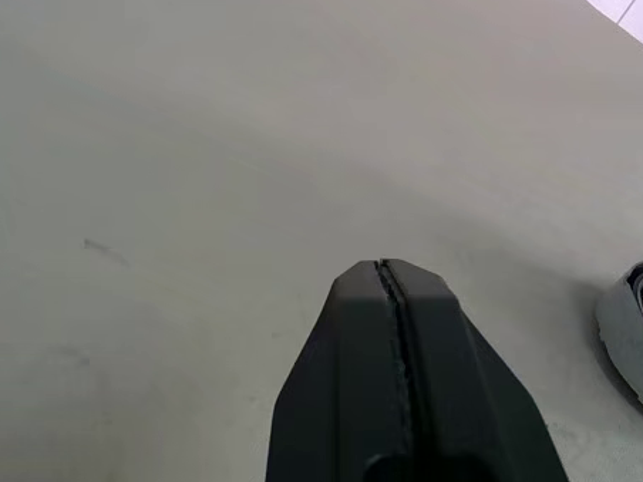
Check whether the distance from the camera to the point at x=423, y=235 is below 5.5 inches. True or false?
False

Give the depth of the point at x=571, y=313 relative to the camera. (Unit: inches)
11.5 inches

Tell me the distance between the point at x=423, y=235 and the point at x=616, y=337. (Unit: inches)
4.1 inches

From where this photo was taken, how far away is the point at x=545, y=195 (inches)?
14.6 inches

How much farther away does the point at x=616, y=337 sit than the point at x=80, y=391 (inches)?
3.3 inches

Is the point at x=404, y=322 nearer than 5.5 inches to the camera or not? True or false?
True

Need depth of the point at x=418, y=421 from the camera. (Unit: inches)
2.4 inches

